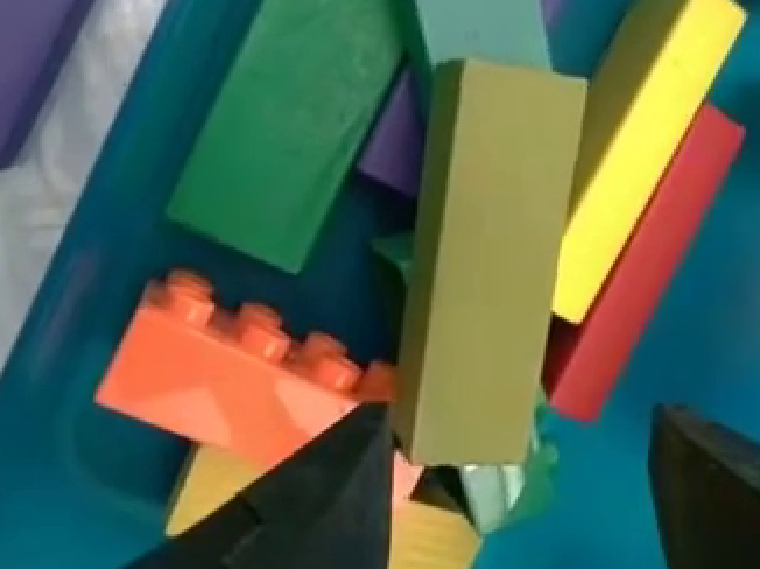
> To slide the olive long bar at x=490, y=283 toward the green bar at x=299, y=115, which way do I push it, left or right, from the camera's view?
left
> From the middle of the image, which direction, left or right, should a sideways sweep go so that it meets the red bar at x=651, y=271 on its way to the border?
right
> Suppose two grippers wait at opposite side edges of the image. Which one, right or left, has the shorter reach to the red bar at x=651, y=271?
right
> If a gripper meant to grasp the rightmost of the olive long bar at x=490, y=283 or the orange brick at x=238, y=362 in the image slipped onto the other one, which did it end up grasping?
the orange brick
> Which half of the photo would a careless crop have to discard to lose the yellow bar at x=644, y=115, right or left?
right
